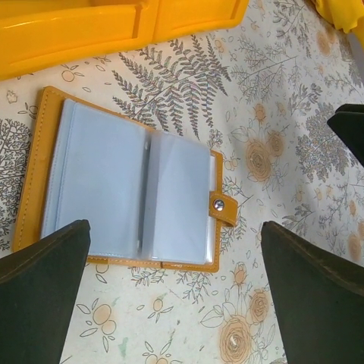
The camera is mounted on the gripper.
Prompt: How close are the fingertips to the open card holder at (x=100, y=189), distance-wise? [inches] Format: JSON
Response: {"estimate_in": 3.2}

